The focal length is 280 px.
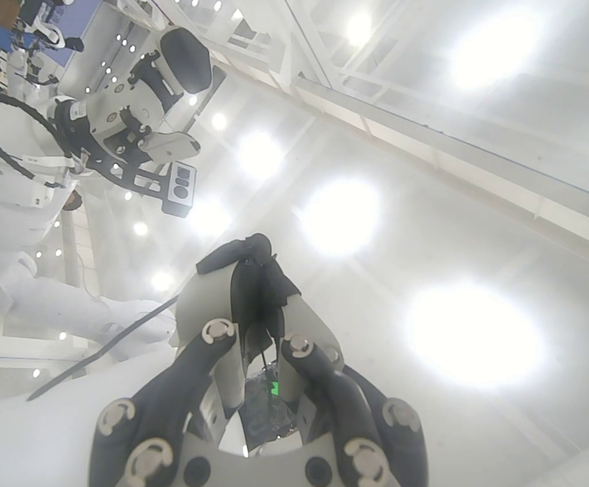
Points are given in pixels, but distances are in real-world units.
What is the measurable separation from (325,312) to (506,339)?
227.1 centimetres

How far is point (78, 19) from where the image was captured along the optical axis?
186.64 inches

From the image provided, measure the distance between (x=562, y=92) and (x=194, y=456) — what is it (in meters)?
4.47

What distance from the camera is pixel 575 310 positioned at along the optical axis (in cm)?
342.8

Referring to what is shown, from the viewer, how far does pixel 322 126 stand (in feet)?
16.90

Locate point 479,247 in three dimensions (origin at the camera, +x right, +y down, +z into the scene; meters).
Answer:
(2.290, 0.098, 3.827)

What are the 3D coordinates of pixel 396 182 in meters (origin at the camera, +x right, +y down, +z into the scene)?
(1.443, -0.847, 4.418)

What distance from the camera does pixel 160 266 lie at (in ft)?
17.90

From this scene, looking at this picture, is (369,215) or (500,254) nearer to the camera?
(500,254)

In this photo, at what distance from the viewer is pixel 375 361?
4.12 metres

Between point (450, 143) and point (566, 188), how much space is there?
1.16 metres

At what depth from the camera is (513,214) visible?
366.2 cm

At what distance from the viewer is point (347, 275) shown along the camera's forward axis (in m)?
4.50

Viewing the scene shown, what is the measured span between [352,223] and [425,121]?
1.60 metres

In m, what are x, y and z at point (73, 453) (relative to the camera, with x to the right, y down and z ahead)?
(-0.257, 0.245, 0.275)

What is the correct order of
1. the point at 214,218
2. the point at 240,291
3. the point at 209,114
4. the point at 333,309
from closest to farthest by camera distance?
the point at 240,291, the point at 333,309, the point at 214,218, the point at 209,114

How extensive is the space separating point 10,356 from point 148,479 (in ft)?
24.19

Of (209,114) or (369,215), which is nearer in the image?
(369,215)

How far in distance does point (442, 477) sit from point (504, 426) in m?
1.02

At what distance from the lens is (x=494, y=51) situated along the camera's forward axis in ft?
12.24

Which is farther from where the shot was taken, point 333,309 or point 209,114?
point 209,114

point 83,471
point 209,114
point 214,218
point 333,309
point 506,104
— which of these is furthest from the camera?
point 209,114

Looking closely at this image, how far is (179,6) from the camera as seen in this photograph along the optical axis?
5.93 m
